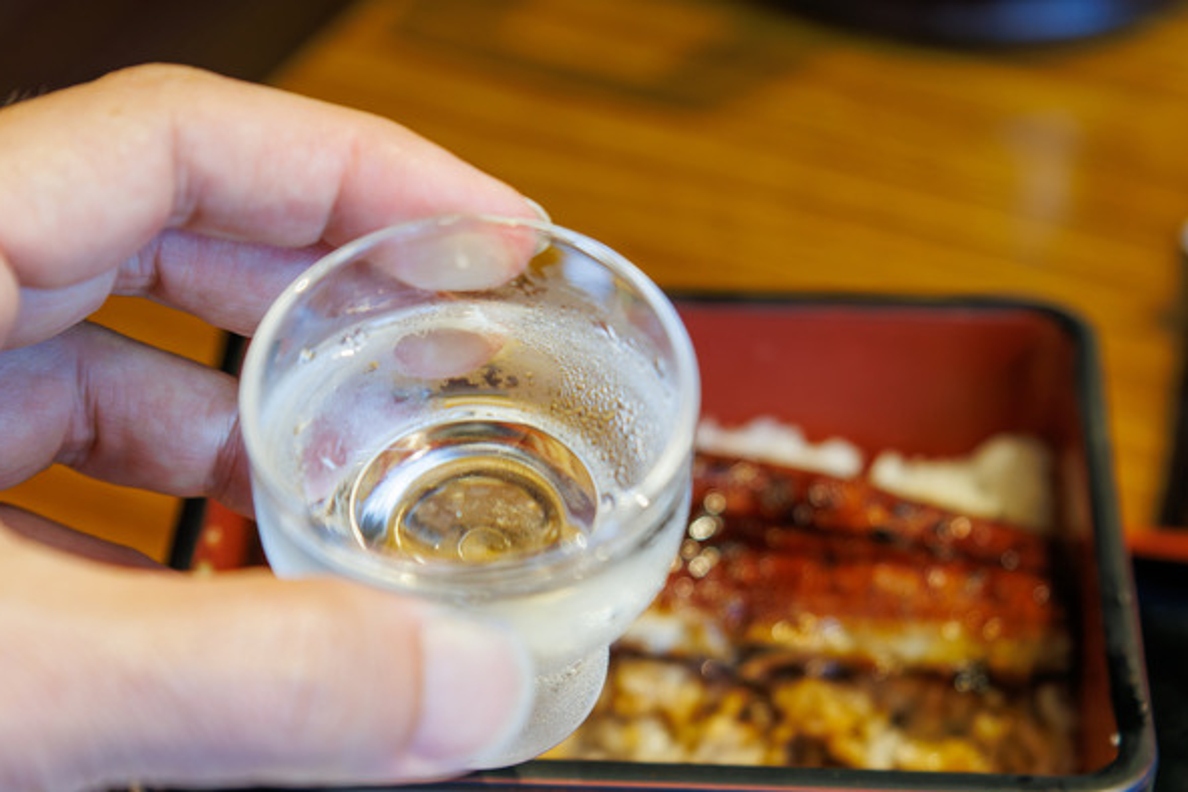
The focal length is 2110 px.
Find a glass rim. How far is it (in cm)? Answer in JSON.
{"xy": [495, 571], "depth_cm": 21.6}
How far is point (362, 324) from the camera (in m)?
0.257
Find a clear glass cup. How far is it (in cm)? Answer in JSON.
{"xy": [479, 437], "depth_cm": 26.3}
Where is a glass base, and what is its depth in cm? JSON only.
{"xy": [553, 710], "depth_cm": 25.8}
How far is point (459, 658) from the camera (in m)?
0.215
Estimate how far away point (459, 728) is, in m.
0.219
